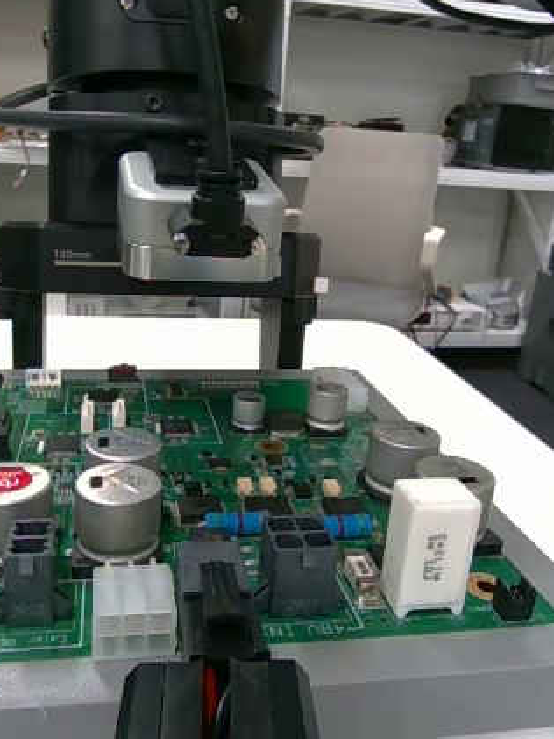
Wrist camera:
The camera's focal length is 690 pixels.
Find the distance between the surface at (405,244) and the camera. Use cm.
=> 223.3 cm
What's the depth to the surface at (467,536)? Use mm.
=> 134 mm
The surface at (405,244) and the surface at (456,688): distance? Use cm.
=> 219.0 cm
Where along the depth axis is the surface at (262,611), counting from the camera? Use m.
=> 0.136 m
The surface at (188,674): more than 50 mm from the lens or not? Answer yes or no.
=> Yes
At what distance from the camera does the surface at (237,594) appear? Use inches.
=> 4.7 in
